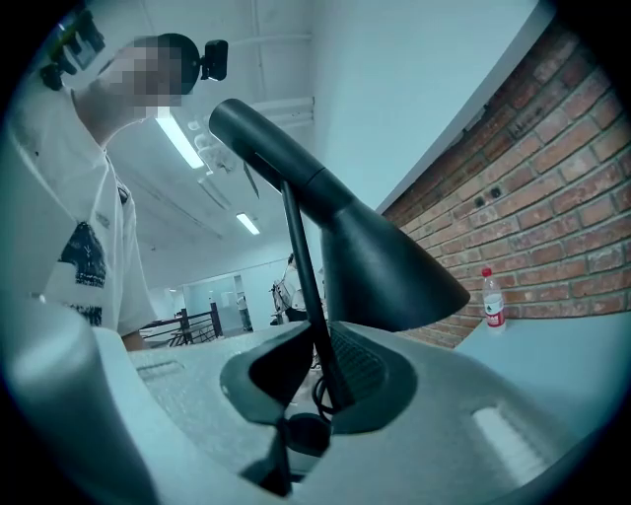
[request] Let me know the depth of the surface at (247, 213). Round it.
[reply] ~292 cm
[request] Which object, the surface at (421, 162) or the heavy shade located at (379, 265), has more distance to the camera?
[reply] The surface at (421, 162)
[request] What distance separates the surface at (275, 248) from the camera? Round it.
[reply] ~457 cm
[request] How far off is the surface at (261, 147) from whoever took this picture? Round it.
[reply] ~11 cm
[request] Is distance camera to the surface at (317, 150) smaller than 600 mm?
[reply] Nope
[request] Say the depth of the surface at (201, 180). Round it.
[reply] ~162 cm
